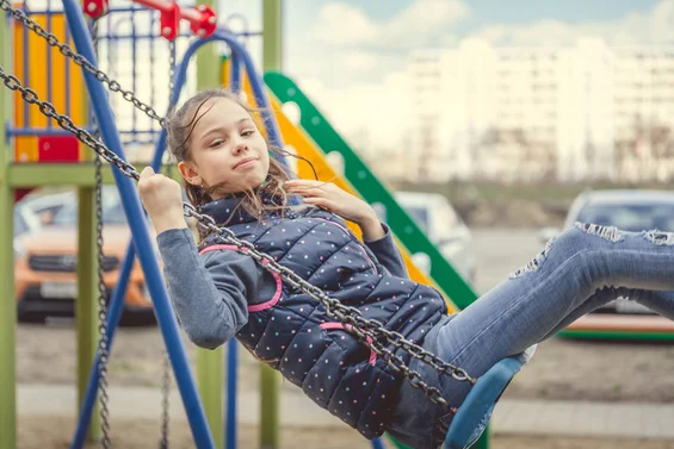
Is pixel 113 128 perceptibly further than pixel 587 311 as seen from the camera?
Yes

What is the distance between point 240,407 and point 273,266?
4.41m

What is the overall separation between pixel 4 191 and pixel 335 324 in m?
2.57

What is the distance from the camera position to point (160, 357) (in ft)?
28.7

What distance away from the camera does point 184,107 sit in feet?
8.05

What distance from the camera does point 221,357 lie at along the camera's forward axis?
442 cm

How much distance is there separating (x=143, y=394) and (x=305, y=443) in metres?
1.66

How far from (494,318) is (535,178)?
1692 inches

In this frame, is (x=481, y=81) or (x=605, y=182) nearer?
(x=605, y=182)

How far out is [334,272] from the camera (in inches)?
90.2

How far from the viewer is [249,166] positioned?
93.2 inches

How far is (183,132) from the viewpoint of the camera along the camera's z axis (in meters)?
2.40

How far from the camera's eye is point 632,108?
5065cm

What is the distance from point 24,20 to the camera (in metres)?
2.34

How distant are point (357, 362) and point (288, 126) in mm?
2059

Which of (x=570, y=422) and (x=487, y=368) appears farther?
(x=570, y=422)

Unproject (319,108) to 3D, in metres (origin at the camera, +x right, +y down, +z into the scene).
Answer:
(-0.08, -0.52, 4.42)

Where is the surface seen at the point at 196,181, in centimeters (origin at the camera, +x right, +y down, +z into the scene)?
(-35, -11, 243)

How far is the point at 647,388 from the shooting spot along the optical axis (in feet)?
23.9

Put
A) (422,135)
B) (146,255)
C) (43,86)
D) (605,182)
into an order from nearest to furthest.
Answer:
(146,255) → (43,86) → (605,182) → (422,135)

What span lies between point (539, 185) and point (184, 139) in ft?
131

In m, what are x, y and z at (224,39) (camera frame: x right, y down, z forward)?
(-0.41, -0.67, 3.56)

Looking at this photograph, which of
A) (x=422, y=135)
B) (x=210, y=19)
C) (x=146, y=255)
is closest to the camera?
(x=146, y=255)
